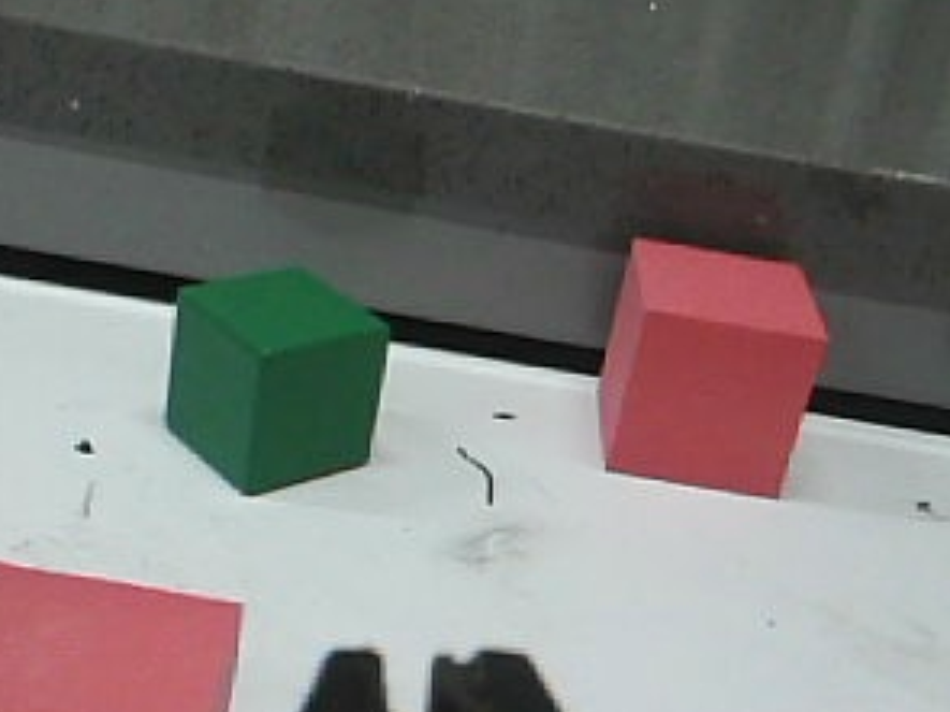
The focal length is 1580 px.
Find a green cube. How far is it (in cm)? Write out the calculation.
Position in the image: (272, 356)
Edge pixels: (265, 490), (286, 268)
Apparent span = sqrt((286 - 265)^2 + (490 - 268)^2) = 223 px
Actual span: about 7.0 cm
Distance from the camera = focal length * actual span / apparent span = 1580 * 7.0 / 223 = 49.6 cm
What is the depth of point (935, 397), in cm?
58.6
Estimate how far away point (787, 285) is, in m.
0.530
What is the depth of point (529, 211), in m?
0.560
